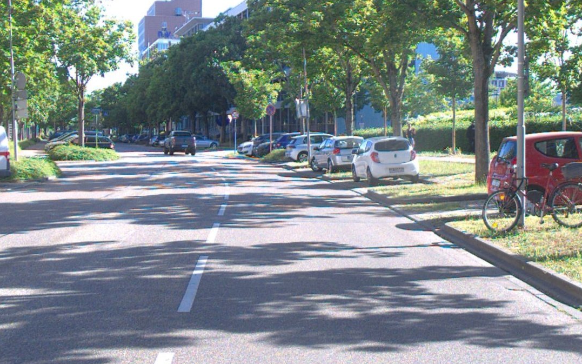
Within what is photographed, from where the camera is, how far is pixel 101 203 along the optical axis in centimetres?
2144

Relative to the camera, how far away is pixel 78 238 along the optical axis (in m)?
13.8

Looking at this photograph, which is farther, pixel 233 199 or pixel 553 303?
pixel 233 199

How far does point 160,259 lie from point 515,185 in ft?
18.9

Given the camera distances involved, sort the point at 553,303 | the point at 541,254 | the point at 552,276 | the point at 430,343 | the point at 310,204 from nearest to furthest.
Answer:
the point at 430,343 → the point at 553,303 → the point at 552,276 → the point at 541,254 → the point at 310,204

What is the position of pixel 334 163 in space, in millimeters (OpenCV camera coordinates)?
(1759, -746, 35681)

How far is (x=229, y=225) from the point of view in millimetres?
15301

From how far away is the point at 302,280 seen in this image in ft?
31.3

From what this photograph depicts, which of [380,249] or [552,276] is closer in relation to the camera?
[552,276]

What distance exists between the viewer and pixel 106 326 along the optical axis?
7163 mm

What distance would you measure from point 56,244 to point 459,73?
103 ft

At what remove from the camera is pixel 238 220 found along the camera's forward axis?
16.4 metres

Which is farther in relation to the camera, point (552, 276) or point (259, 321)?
point (552, 276)

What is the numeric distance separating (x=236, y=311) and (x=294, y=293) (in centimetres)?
104

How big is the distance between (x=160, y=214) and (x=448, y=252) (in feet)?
24.7

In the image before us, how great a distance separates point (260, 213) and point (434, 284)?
867cm

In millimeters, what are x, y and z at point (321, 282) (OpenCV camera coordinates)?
(330, 1023, 9411)

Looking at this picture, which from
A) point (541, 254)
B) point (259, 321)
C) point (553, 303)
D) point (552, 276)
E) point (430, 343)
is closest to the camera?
point (430, 343)

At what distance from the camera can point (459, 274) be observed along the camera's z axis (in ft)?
33.4

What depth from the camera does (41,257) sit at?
1158 cm

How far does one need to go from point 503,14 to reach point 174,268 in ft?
57.3

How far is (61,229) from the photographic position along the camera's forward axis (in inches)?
605

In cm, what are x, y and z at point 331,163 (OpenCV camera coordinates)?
(167, -72, 3599)
